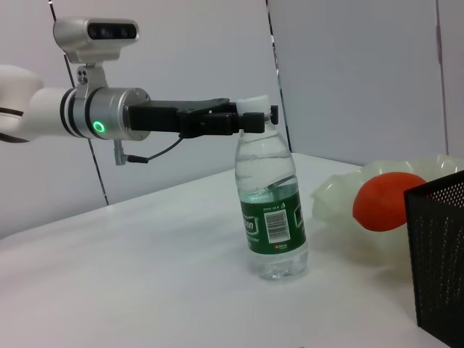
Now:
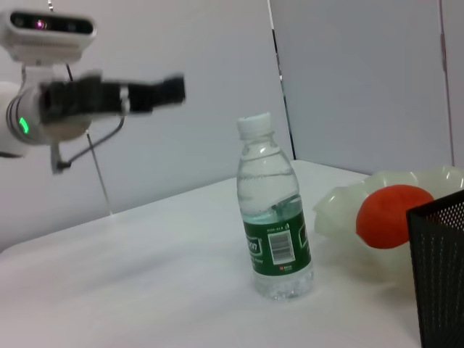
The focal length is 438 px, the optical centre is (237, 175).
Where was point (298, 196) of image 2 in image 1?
[294, 177]
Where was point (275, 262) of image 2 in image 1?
[270, 241]
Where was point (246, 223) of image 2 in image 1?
[243, 203]
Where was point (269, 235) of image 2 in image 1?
[265, 214]
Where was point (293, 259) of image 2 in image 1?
[288, 238]
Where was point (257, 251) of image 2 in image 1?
[253, 230]
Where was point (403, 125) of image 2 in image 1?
[399, 116]
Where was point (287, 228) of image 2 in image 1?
[283, 208]
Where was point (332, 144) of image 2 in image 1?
[328, 137]
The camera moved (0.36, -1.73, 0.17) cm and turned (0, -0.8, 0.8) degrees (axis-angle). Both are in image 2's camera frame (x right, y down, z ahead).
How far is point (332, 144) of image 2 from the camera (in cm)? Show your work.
Same point in image 1: (328, 137)
Lens distortion: small
Corrected for the turn = (328, 137) rotated by (0, 0.8, -0.8) degrees = (334, 136)
Parallax in y = 136 - 144 = -8 px, too small to triangulate
Depth ~ 83.0 cm
